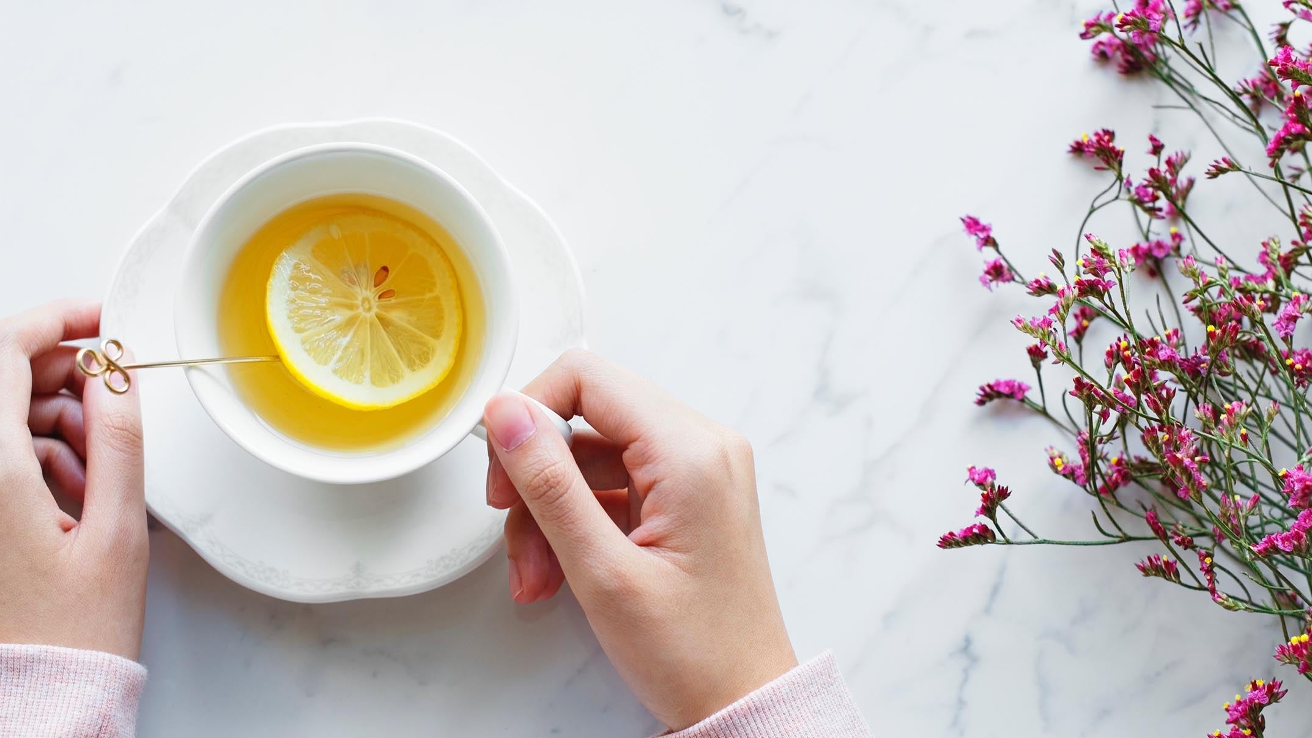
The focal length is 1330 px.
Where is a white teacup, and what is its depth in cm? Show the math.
Location: (314, 185)
Edges: (216, 203), (568, 436)
Size in the image = sqrt((568 - 216)^2 + (436 - 203)^2) = 422 px
Real size ≈ 11.6 cm
Depth = focal length * real size / size in the image = 1330 * 11.6 / 422 = 36.6 cm
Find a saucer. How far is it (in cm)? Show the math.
Location: (305, 511)
Edges: (260, 588), (425, 127)
Size in the image = sqrt((425 - 260)^2 + (588 - 127)^2) = 490 px
Real size ≈ 14.6 cm
Depth = focal length * real size / size in the image = 1330 * 14.6 / 490 = 39.6 cm
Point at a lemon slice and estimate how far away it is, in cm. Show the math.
Location: (365, 310)
Edges: (293, 243), (441, 379)
Size in the image = sqrt((441 - 293)^2 + (379 - 243)^2) = 201 px
Real size ≈ 6.0 cm
Depth = focal length * real size / size in the image = 1330 * 6.0 / 201 = 39.7 cm
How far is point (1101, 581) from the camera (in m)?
0.438
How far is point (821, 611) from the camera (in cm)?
43.3
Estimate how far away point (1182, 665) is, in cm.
43.7
